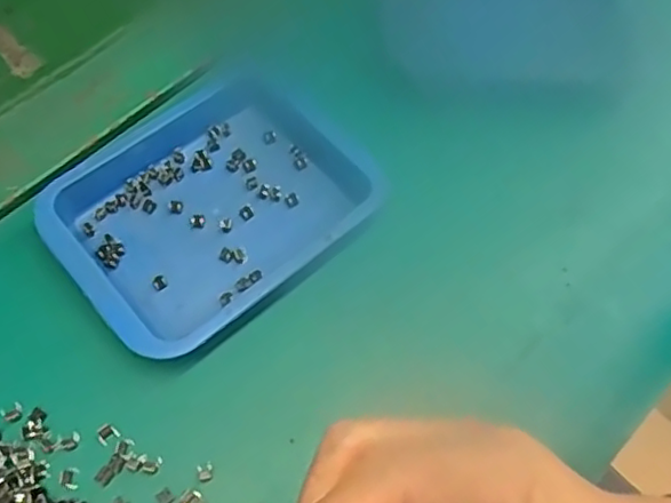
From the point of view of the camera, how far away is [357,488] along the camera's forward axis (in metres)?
0.190

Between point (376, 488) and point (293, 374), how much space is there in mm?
163

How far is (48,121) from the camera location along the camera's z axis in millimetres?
385

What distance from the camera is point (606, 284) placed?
36.4 cm

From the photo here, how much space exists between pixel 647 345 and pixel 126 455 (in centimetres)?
25.7

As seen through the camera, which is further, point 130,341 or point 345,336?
point 345,336

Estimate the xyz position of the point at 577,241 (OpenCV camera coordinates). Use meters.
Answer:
(0.131, -0.005, 0.379)

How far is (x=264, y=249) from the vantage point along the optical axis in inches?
13.99

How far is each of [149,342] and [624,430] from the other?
0.229 meters

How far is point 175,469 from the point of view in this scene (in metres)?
0.308

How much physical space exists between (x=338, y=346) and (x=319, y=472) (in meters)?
0.152

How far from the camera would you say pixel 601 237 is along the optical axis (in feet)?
1.251

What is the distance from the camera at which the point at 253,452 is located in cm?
32.4

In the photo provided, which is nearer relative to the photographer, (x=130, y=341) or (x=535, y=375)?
(x=130, y=341)

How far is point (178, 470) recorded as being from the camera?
0.308 meters

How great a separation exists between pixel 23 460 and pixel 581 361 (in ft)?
0.876

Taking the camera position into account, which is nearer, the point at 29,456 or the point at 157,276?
the point at 29,456

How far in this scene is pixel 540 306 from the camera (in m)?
0.360

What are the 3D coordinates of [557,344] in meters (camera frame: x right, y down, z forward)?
(0.111, 0.047, 0.351)

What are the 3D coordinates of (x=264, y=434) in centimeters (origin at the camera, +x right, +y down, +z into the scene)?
(-3.4, 8.9, 33.1)

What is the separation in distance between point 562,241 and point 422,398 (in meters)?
0.116
